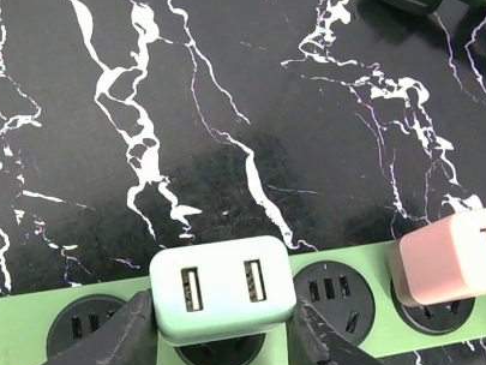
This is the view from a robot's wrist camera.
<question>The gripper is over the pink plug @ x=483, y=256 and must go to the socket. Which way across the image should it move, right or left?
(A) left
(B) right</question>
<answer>(A)</answer>
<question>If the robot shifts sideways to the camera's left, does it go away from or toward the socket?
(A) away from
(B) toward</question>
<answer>(B)</answer>
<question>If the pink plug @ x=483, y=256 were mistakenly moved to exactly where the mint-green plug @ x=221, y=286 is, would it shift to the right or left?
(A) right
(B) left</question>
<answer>(B)</answer>
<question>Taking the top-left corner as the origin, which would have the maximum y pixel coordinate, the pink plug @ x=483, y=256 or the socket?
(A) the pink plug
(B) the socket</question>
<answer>(B)</answer>
